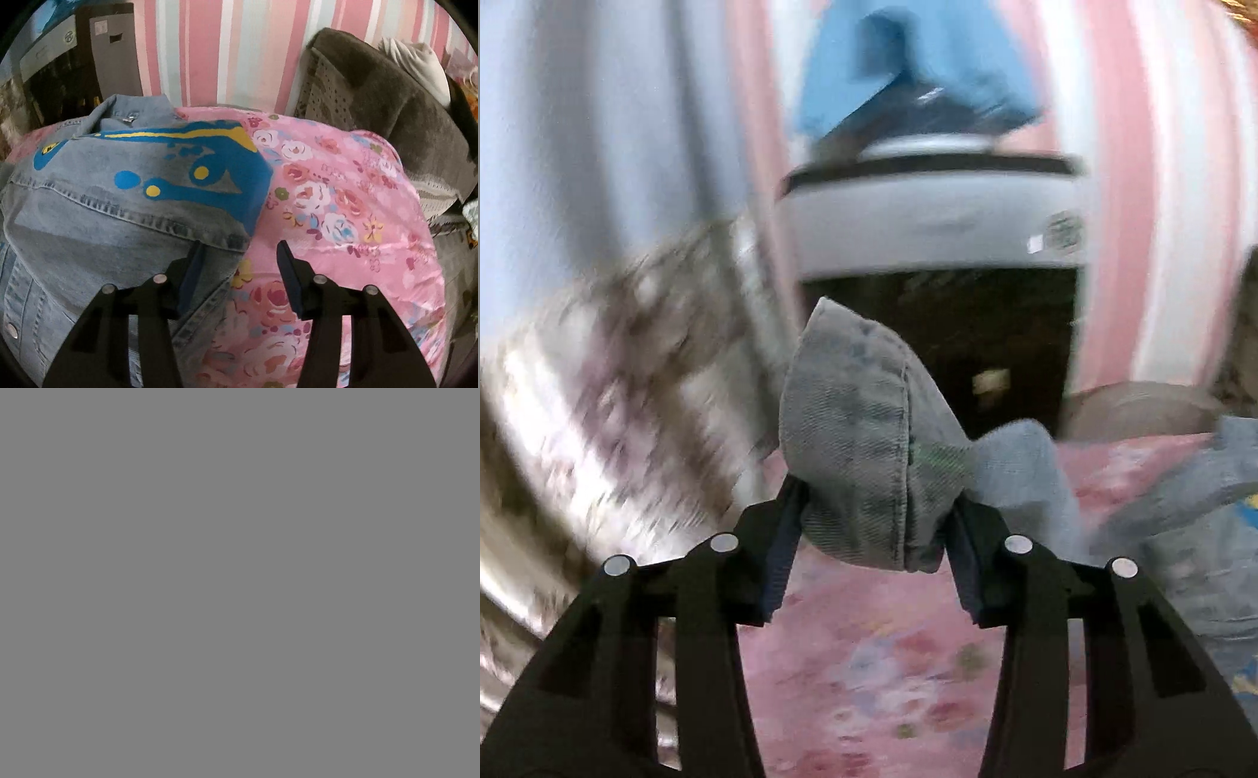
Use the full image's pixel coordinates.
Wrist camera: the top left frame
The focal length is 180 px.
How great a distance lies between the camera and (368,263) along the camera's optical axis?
125mm

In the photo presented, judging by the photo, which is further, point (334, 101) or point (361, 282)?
point (334, 101)

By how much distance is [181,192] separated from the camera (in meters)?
0.121

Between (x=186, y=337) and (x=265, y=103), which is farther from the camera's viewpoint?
(x=265, y=103)

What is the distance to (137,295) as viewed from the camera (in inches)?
2.37

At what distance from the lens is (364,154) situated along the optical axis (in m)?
0.220

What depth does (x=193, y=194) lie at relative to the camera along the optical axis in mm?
121

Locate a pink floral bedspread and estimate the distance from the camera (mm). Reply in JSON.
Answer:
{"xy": [344, 209], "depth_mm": 157}

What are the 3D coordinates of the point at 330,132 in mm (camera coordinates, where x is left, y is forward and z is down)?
(-136, 238, -95)

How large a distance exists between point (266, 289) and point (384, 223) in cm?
14.7

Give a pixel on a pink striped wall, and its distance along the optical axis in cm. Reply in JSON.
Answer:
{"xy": [224, 47], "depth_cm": 48.8}

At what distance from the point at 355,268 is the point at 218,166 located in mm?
137

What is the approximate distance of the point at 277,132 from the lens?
0.224m

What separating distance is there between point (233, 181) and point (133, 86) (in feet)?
2.329

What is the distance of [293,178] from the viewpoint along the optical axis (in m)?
0.178

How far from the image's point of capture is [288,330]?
0.315 feet

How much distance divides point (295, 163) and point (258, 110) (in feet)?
1.989

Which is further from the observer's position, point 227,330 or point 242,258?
point 242,258

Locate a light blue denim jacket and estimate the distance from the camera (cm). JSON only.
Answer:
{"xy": [99, 221], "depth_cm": 10.6}

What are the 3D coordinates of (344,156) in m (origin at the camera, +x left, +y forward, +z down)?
(-0.140, 0.211, -0.053)
